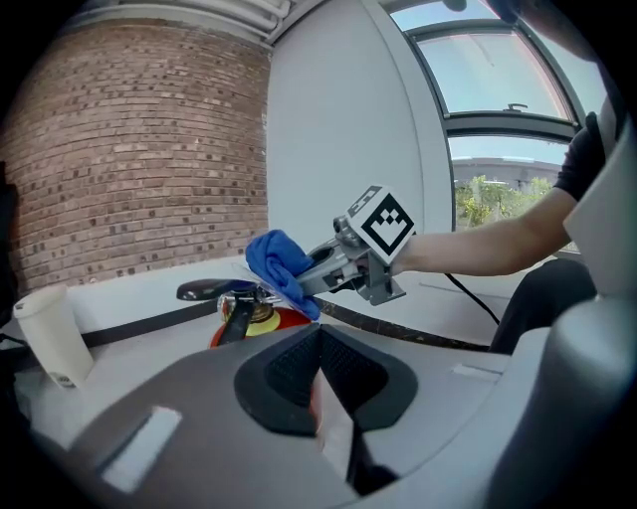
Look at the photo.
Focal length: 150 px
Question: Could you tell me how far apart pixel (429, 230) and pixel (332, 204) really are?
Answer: 0.448 m

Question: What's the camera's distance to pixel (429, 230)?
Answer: 0.453 m

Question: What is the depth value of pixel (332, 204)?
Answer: 0.727 m

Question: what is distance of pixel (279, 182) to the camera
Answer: 1.007 m

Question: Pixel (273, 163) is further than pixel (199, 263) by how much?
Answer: 0.221 m

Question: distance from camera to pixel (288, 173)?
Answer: 0.928 m

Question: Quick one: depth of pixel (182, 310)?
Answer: 0.696 m

